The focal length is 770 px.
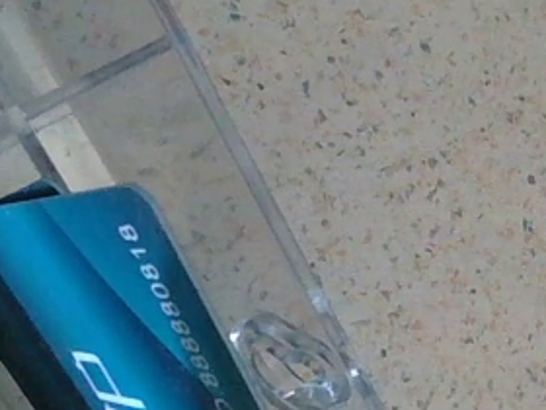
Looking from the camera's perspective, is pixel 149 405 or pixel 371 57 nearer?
pixel 149 405

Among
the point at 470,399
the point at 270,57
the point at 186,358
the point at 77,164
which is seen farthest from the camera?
the point at 470,399

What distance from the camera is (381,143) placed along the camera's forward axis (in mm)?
225

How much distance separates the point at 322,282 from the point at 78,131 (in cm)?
7.7

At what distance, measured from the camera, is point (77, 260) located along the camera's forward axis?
89 mm

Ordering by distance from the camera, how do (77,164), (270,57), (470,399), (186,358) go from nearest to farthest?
(186,358)
(77,164)
(270,57)
(470,399)

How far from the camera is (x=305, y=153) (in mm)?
213

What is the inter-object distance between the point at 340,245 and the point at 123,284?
13.6 centimetres

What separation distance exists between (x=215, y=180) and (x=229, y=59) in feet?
0.106

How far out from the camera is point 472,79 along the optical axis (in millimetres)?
244

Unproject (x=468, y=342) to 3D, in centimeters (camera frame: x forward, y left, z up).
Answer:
(23.7, -6.2, -4.4)

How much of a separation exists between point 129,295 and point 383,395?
0.495 feet

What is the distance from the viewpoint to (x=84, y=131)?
185 mm

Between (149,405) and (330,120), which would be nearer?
(149,405)

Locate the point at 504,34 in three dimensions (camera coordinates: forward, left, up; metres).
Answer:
(0.251, -0.076, 0.056)

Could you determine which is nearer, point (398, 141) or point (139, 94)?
point (139, 94)

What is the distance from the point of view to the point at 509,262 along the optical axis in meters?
0.247

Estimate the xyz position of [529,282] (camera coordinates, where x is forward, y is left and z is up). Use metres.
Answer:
(0.251, -0.086, -0.026)

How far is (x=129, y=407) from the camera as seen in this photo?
0.094 metres

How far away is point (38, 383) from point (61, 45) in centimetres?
9.9

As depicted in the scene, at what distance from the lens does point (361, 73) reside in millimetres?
224

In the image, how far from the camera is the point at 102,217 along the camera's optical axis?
0.084 meters

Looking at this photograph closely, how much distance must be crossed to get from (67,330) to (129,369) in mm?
11
